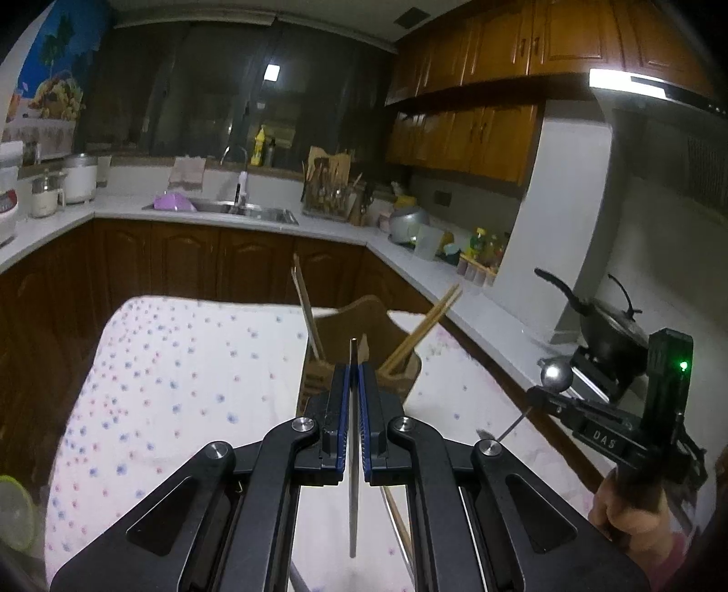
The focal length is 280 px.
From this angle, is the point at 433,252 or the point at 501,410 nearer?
the point at 501,410

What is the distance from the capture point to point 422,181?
1.89 m

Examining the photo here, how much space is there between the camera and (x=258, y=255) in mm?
1256

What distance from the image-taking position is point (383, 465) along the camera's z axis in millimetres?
62

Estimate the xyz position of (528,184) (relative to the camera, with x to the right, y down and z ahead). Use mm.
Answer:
(679, -437, 848)

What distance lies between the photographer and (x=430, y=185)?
180.0 centimetres

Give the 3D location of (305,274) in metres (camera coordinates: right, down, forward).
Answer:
(-0.222, -0.120, 1.378)

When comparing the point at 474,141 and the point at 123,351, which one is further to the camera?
the point at 474,141

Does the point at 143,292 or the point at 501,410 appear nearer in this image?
the point at 501,410

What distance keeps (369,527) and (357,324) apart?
0.862ft

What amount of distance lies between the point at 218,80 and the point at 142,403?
78.75 inches

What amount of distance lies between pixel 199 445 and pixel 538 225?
110.7 cm

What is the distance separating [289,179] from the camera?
1.62 meters

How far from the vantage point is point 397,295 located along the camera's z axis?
3.550ft

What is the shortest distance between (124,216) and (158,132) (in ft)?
2.90

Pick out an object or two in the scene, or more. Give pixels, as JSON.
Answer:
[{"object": "thin metal utensil", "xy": [352, 477]}, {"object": "wok", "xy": [610, 328]}]

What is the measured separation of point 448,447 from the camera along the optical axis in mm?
66

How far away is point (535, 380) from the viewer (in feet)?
1.69
